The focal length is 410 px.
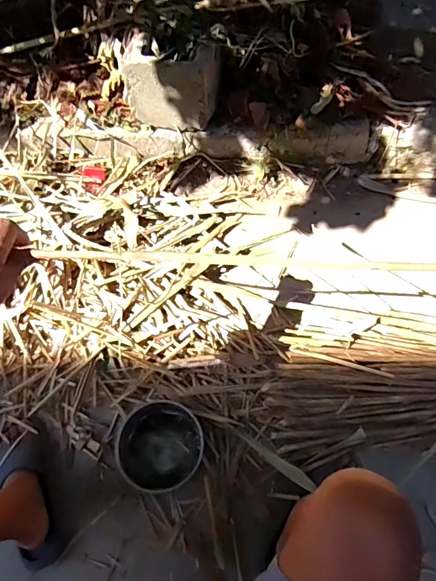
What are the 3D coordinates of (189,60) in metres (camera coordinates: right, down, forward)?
(-0.068, -0.548, 0.986)

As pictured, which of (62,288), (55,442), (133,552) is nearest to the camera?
(133,552)

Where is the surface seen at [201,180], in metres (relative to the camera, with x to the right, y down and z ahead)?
(-0.047, -0.308, 1.160)

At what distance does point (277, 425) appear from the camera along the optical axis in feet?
2.737

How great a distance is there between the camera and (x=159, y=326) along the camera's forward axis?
90.2 centimetres

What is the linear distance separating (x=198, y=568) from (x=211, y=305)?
20.44 inches

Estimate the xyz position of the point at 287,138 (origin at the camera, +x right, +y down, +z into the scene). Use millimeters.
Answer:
(181, -395, 1077)

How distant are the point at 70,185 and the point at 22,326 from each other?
38.0 centimetres

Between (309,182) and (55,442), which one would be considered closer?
(55,442)

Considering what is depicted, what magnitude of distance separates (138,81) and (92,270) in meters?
0.483

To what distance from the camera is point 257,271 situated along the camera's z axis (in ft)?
3.368

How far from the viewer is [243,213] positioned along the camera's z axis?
1111 millimetres

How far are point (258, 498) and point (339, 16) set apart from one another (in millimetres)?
1162

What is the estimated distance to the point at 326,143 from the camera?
3.541 feet

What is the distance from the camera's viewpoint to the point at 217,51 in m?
1.046

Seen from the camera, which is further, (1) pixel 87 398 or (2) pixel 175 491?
(1) pixel 87 398

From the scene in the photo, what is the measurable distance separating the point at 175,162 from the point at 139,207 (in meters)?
0.204

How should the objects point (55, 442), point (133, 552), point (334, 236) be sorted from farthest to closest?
point (334, 236), point (55, 442), point (133, 552)

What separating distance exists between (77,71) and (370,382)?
112.2 cm

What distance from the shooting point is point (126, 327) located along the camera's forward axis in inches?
35.57

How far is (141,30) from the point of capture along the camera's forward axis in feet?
3.372

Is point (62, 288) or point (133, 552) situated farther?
point (62, 288)

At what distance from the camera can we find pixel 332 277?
39.97 inches
